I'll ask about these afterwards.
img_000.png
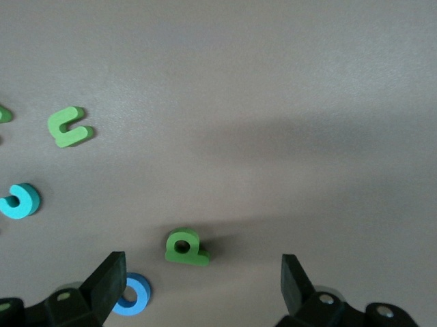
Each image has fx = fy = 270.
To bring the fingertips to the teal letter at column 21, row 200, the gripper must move 13.1 cm to the left, 3.6 cm up and 2.4 cm forward.
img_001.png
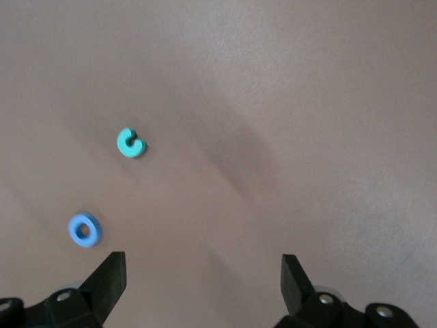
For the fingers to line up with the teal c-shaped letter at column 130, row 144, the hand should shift 7.2 cm to the left.
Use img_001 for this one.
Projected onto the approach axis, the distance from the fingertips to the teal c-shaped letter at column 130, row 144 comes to 8.4 cm.
